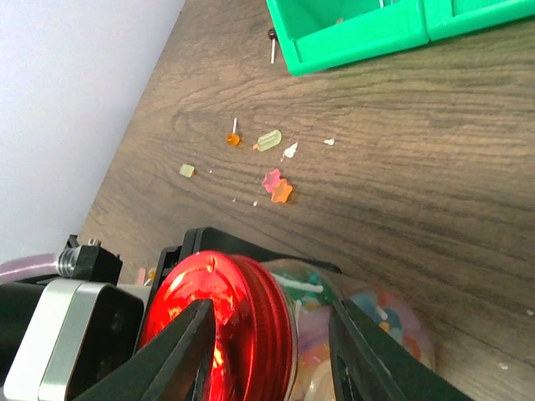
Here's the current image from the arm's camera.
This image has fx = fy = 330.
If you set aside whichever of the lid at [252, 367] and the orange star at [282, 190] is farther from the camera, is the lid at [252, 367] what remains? yes
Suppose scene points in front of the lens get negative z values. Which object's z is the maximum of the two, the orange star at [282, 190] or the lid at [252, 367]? the lid
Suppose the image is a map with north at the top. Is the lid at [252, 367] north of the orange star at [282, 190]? no
